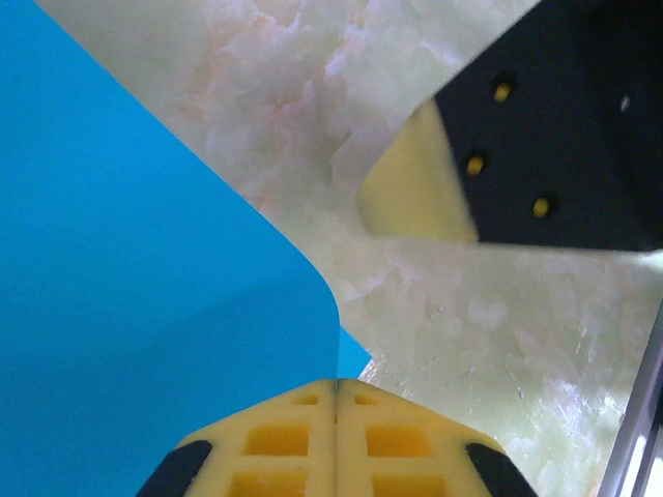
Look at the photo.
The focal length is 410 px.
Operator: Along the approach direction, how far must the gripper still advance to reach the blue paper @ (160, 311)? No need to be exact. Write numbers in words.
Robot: Four centimetres.
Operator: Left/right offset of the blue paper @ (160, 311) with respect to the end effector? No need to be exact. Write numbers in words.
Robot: Six centimetres left.
